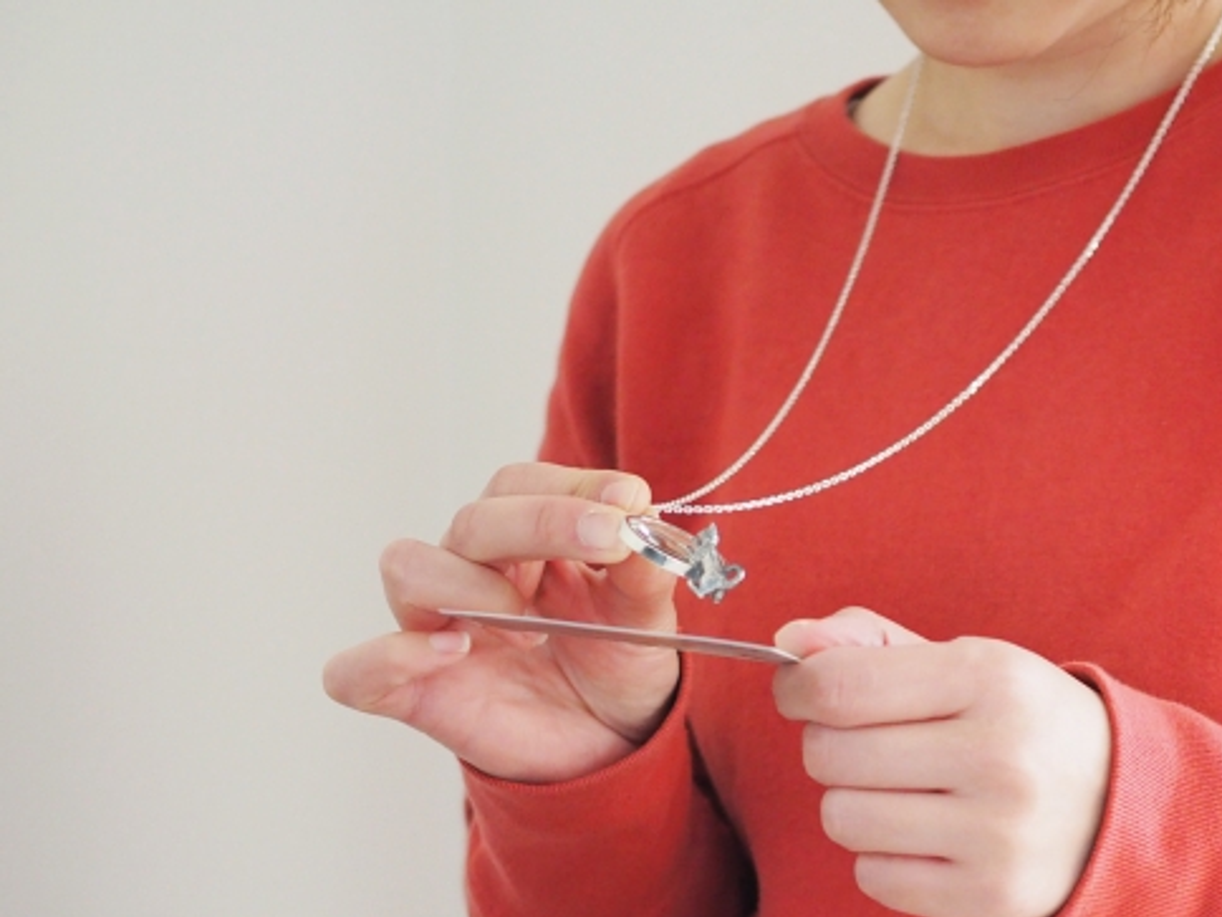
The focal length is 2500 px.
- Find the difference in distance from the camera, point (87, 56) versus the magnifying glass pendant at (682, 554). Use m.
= 0.3
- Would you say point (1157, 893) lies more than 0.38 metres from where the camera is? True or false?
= true
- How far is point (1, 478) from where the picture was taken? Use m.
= 1.2
